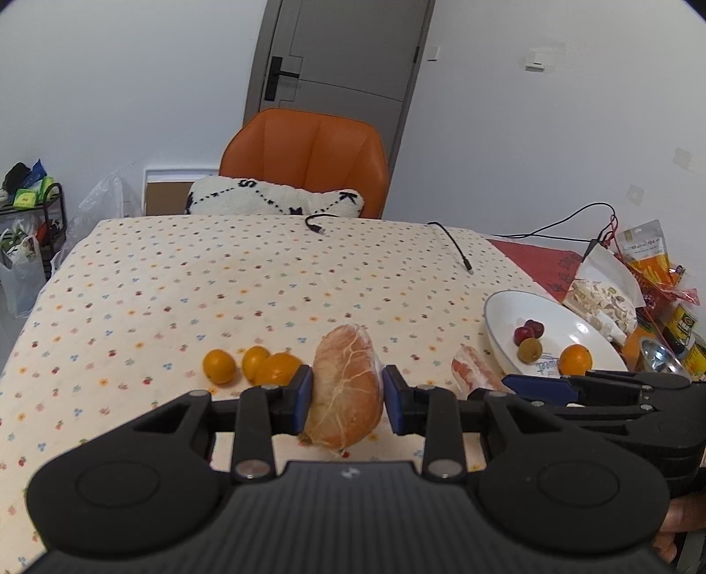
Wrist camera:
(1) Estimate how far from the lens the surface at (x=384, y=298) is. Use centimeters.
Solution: The surface at (x=384, y=298) sits about 37.0cm away.
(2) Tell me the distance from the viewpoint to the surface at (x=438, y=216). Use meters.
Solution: Roughly 1.511m from the viewpoint.
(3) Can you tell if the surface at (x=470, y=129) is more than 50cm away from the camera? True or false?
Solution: true
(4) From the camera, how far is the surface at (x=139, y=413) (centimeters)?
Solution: Somewhere near 18.2cm.
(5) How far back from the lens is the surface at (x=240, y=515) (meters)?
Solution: Around 0.045m.
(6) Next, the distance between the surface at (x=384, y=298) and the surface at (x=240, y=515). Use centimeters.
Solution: Looks like 33.2cm.
